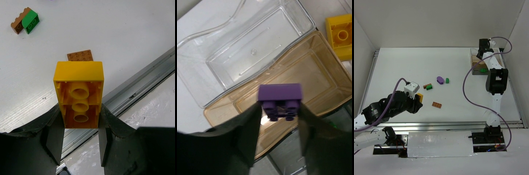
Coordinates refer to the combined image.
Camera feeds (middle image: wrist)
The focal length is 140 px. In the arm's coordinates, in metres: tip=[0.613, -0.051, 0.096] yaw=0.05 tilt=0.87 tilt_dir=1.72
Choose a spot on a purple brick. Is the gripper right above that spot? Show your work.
Purple brick: at (280, 92)
Spot straight below the gripper: (279, 104)
Gap right in the picture ~ 0.005 m
Gap up in the picture ~ 0.014 m
Picture right, in the arm's axes = (cos(yaw), sin(yaw)) = (cos(0.05), sin(0.05)) = (0.999, 0.050)
Picture up, in the arm's axes = (-sin(yaw), cos(yaw)) = (-0.050, 0.999)
Move = gap right * picture right + gap up * picture up = 0.005 * (0.999, 0.050) + 0.014 * (-0.050, 0.999) = (0.004, 0.014) m
Goal = tip + move = (0.613, -0.051) + (0.004, 0.014) = (0.617, -0.037) m
Distance to move = sqrt(0.004**2 + 0.014**2) = 0.015 m
Lined up (within 0.02 m)? 0.015 < 0.02, so yes
